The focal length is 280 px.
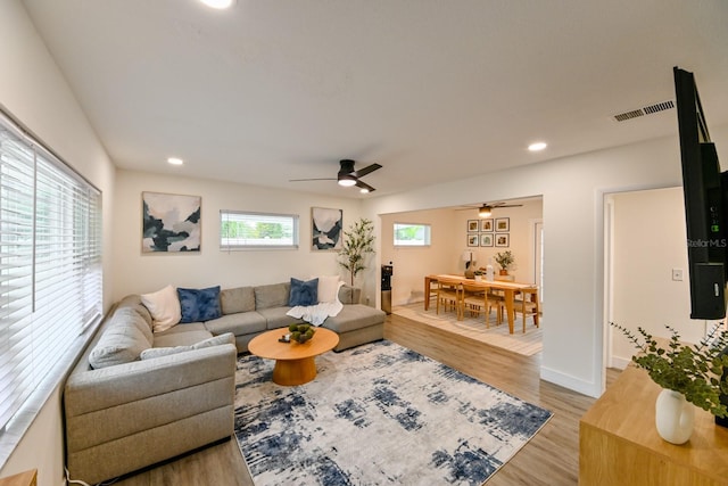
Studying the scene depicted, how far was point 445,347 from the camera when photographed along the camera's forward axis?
405cm

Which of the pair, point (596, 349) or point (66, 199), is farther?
point (596, 349)

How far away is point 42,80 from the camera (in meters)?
1.35

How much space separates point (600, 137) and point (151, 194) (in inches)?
201

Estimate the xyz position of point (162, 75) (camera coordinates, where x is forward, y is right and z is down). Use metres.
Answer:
(1.58, -1.12, -0.93)

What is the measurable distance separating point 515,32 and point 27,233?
2.43 meters

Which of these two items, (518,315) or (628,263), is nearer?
(628,263)

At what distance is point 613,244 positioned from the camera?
3.41 m

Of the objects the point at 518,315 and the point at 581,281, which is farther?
the point at 518,315

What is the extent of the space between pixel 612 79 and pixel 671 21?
417 millimetres

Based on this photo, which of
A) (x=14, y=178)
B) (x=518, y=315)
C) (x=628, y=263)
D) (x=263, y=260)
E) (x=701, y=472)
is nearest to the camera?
(x=701, y=472)

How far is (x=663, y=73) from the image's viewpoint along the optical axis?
1497 millimetres

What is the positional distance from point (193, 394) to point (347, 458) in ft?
3.85

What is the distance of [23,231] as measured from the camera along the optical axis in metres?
1.32

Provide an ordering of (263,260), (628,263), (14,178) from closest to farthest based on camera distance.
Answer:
(14,178)
(628,263)
(263,260)

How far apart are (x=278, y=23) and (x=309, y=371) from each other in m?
2.98

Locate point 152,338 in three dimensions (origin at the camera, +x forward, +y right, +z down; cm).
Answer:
(295, -220, 100)

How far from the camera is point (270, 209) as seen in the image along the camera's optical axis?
483 centimetres

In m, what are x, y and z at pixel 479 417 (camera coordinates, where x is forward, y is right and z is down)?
(2.45, 1.00, 1.50)

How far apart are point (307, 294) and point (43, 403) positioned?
130 inches

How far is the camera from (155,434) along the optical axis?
188cm

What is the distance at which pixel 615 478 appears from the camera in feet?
3.70

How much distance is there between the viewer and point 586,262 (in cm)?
286
